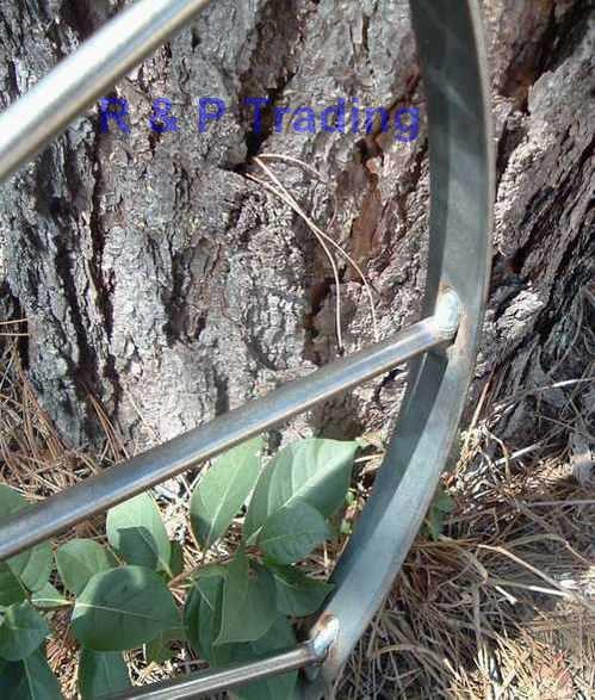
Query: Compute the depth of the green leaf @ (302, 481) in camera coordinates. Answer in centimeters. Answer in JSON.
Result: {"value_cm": 55.6}
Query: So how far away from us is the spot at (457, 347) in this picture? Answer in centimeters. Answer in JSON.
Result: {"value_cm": 47.2}
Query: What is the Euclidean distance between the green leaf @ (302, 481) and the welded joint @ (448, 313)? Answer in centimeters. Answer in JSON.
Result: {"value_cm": 13.5}
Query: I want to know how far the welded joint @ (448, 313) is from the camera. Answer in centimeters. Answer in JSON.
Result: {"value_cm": 46.2}
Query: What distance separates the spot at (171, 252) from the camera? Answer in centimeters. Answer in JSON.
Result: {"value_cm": 56.3}
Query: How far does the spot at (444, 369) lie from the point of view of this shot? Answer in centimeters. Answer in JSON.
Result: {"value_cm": 48.5}
